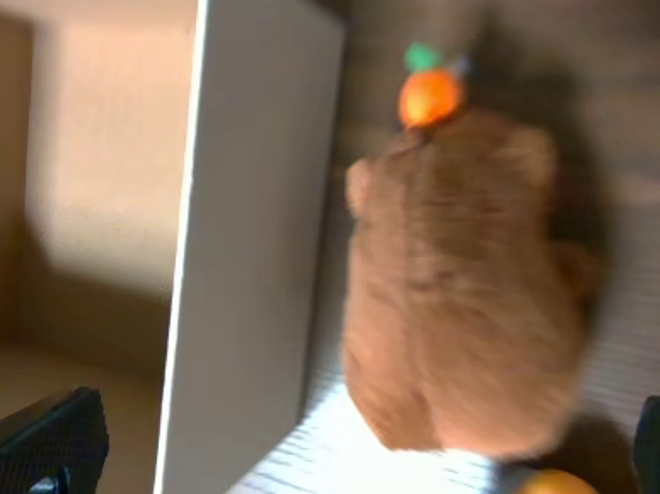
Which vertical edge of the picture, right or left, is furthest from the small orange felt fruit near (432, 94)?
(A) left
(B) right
(A)

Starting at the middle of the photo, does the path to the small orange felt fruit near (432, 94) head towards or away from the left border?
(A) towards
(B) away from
(B)

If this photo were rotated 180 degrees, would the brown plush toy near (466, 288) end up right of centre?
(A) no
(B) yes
(A)

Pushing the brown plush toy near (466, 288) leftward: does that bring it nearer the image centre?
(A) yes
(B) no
(A)

